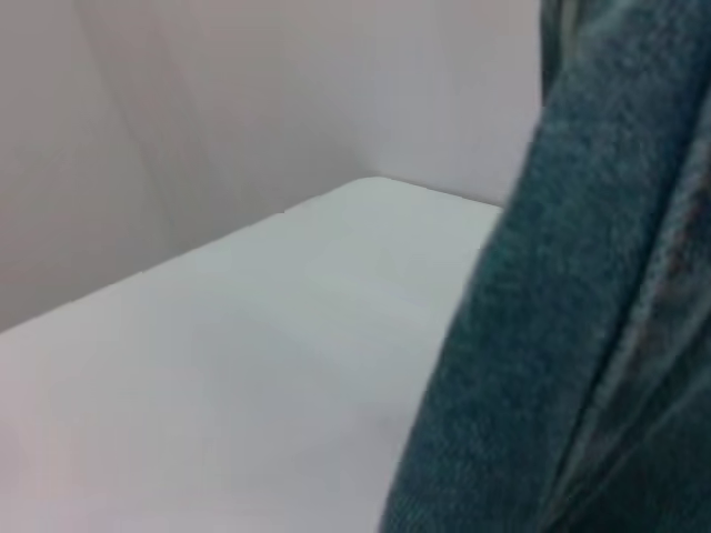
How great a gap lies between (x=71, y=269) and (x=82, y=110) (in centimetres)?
22.7

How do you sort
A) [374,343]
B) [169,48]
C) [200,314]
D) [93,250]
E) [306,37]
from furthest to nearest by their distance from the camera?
1. [93,250]
2. [169,48]
3. [306,37]
4. [200,314]
5. [374,343]

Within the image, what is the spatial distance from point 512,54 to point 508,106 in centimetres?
3.9

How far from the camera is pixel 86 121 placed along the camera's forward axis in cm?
93.5

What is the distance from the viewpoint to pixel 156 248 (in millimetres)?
1057

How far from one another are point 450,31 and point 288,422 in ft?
1.043

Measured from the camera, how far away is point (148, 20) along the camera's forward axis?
33.53 inches

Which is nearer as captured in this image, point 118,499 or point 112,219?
point 118,499

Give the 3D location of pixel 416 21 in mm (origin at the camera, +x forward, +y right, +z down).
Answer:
(541, 42, -197)

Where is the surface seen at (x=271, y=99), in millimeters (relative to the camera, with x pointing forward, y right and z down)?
(761, -103, -191)

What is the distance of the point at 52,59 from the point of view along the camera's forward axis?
89.0 cm

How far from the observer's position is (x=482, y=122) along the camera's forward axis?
535mm

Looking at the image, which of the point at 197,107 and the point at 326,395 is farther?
the point at 197,107

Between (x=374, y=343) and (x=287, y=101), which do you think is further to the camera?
(x=287, y=101)

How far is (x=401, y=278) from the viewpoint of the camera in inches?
20.43

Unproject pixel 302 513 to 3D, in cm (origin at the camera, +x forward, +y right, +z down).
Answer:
(32.5, -2.9, 11.8)

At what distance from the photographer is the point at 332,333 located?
467 millimetres

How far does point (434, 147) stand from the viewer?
1.962ft

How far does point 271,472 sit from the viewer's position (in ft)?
1.166

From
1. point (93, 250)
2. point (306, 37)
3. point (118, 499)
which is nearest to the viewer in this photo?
point (118, 499)

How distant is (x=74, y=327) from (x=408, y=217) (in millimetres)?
299

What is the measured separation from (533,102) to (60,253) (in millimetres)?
740

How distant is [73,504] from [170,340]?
159 millimetres
